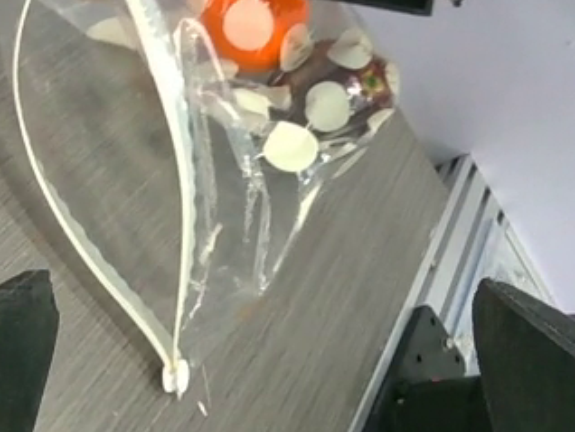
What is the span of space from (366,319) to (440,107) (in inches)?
10.95

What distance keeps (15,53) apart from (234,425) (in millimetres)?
220

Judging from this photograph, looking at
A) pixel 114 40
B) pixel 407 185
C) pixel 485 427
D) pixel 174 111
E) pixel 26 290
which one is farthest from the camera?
pixel 407 185

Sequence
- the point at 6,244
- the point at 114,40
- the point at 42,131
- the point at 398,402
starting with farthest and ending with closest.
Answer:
the point at 398,402, the point at 114,40, the point at 42,131, the point at 6,244

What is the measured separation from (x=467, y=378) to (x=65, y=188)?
280 millimetres

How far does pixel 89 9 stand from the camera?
14.74 inches

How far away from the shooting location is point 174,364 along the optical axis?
1.158 ft

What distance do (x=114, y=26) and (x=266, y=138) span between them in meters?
0.114

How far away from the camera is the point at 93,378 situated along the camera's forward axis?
0.323 m

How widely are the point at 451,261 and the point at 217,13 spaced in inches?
12.77

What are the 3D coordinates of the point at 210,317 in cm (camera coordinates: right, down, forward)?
(-4.2, 5.5, 39.0)

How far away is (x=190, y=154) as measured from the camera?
294 millimetres

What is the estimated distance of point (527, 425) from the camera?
4.69 inches

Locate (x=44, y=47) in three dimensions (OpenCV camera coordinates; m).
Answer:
(-0.122, -0.085, 0.353)

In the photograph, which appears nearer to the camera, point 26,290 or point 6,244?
point 26,290

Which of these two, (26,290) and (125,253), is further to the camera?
(125,253)

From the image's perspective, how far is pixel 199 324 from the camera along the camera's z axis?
381 mm

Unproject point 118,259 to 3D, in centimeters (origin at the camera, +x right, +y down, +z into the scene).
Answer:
(-8.4, 2.2, 35.3)

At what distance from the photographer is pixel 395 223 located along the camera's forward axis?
56.7 centimetres

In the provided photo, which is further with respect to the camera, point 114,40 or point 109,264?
point 114,40

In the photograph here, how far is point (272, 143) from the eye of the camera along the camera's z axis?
343 mm

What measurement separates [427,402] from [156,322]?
199 millimetres

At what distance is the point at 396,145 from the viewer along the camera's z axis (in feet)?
1.984
